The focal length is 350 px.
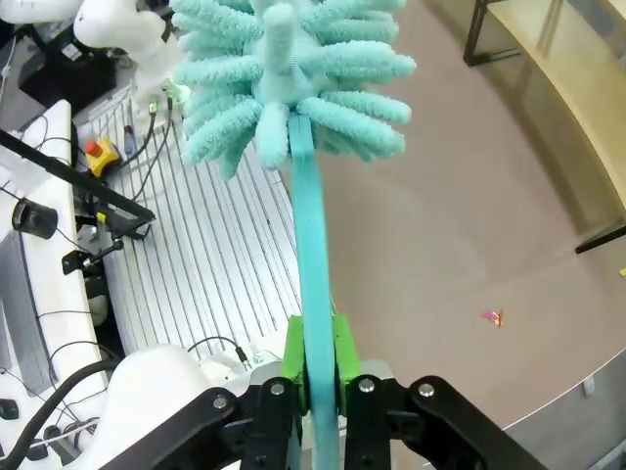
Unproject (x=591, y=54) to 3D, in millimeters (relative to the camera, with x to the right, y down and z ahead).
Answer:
(445, -299, 375)

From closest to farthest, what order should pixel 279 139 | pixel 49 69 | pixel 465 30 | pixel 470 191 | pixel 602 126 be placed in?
pixel 279 139 < pixel 602 126 < pixel 470 191 < pixel 465 30 < pixel 49 69

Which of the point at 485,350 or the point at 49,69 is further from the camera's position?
the point at 49,69

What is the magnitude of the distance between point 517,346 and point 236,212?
1.971 feet

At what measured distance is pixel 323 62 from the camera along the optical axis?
0.101 meters

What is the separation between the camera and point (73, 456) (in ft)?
1.835

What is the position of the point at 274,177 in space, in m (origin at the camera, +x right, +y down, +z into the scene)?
(-0.082, -0.138, 0.747)

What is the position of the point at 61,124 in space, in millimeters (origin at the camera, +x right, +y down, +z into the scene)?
(-715, -333, 784)

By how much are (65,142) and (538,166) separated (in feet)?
3.606

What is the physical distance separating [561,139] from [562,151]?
25mm

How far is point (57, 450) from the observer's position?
0.561 meters

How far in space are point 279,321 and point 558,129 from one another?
659mm

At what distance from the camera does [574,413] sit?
1.119 meters

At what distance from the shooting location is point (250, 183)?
755 mm

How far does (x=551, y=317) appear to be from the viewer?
18.28 inches

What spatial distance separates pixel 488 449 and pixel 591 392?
1.698m

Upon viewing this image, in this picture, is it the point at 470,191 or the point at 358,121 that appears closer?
the point at 358,121

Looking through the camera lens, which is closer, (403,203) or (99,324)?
(403,203)

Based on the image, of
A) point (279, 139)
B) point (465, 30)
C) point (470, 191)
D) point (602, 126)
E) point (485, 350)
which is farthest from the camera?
point (465, 30)

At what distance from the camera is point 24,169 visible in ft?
2.229

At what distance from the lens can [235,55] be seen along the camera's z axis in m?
0.110

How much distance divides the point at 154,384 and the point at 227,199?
0.519 m

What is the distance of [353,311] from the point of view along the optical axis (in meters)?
0.524
